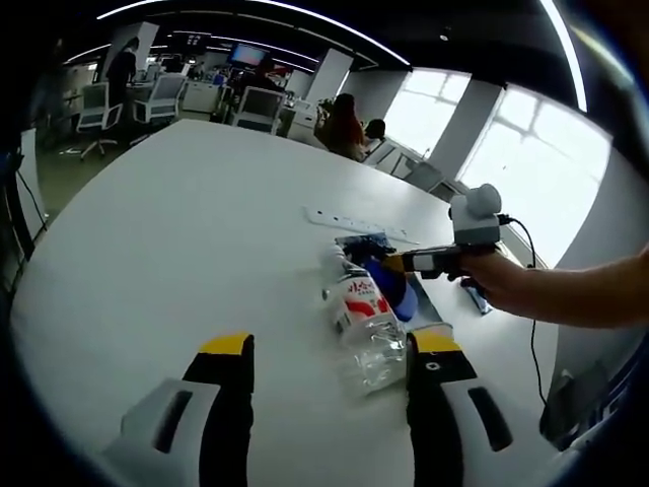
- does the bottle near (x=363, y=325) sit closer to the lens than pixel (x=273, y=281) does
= Yes
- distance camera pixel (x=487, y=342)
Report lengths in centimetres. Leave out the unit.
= 30.2
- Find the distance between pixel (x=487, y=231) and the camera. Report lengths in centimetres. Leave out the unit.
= 20.9
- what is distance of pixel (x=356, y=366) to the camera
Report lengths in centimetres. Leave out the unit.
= 19.2
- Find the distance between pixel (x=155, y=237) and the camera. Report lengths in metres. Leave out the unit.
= 0.198
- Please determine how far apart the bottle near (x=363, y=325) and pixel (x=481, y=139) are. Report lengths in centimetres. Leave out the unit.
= 313.5
